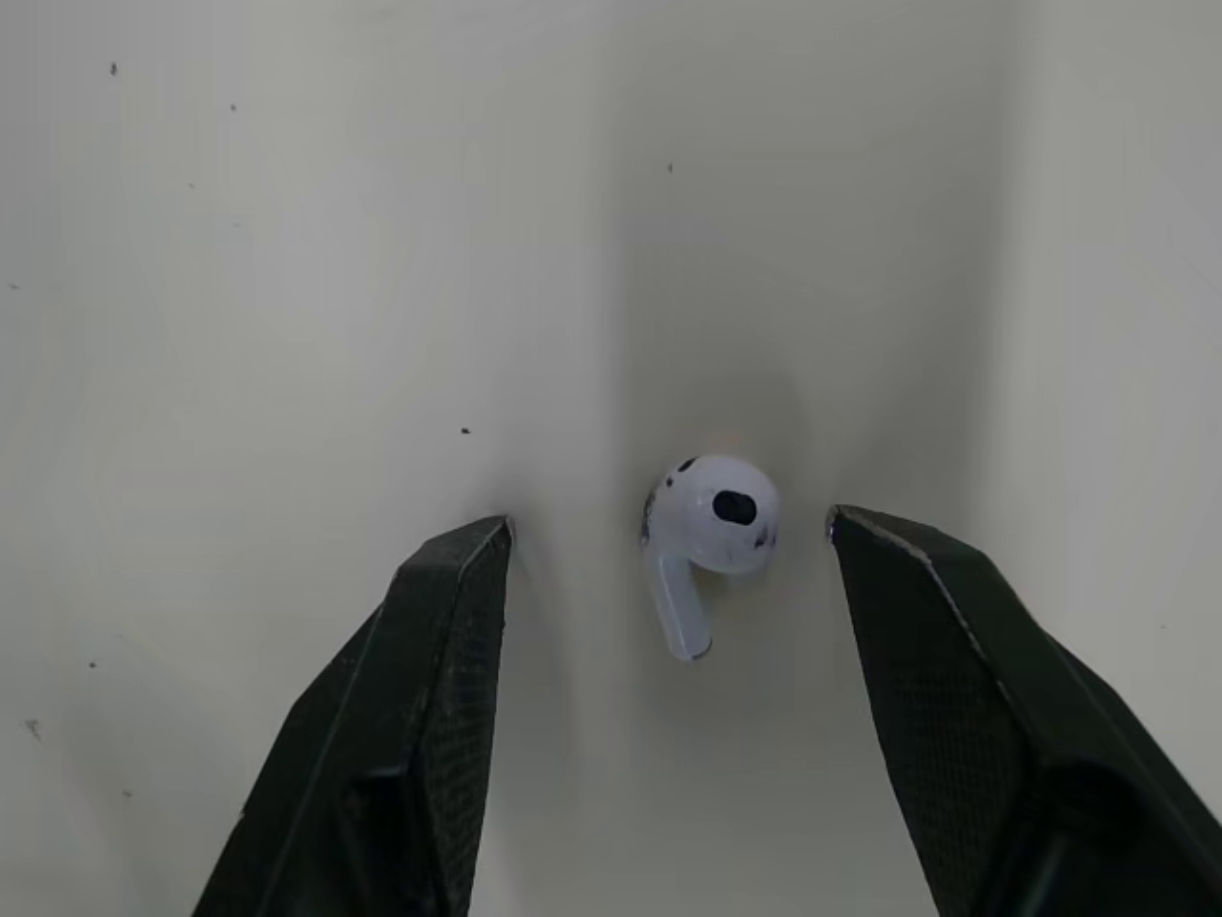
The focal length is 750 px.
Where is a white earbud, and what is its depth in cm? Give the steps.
Position in the image: (705, 537)
Edge pixels: (655, 605), (754, 464)
Span in pixels = √((754 − 655)² + (605 − 464)²) = 172 px
True span ≈ 2.3 cm
Depth = focal length × true span / span in pixels = 750 × 2.3 / 172 = 10.0 cm
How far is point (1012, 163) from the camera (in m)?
0.093
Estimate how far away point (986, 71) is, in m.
0.089
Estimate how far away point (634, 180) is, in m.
0.092
